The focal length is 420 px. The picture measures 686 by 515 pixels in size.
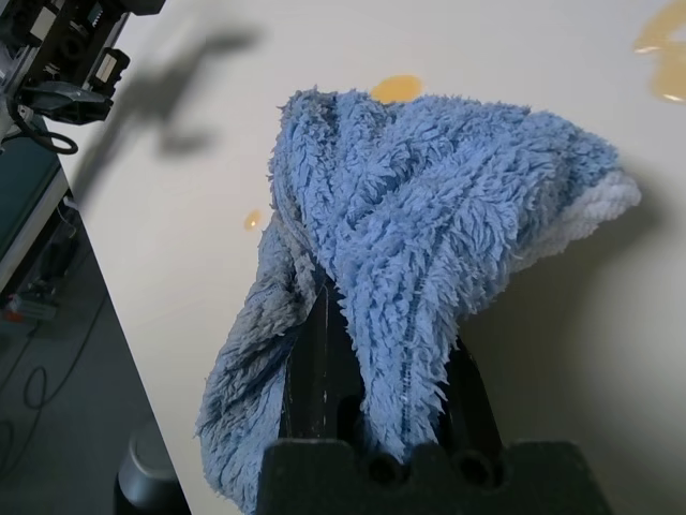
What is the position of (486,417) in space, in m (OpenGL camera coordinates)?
(0.027, -0.030, -0.077)

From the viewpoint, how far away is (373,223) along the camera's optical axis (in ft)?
0.313

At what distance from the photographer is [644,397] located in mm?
107

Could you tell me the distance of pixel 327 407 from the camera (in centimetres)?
7.7

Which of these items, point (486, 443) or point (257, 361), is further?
point (257, 361)

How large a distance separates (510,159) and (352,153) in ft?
0.123

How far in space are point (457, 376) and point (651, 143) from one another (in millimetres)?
97

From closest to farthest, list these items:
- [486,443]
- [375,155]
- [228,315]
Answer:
[486,443] < [375,155] < [228,315]

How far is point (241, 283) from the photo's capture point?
22.0cm

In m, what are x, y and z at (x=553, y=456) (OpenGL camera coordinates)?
(0.033, -0.030, -0.063)

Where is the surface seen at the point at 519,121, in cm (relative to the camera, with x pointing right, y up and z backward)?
(4.2, 3.1, -9.6)

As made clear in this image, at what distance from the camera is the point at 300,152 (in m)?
0.112

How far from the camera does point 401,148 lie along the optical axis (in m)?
0.099

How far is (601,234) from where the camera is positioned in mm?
127

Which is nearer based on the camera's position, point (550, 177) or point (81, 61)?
point (550, 177)

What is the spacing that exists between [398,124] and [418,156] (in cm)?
1.2

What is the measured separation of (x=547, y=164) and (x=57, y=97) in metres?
0.305

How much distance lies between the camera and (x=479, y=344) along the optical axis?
140 millimetres

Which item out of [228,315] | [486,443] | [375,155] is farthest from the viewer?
[228,315]

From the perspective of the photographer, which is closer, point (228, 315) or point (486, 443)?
point (486, 443)

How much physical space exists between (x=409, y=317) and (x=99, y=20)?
0.324 m

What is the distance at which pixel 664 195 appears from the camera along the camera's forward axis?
0.118 meters
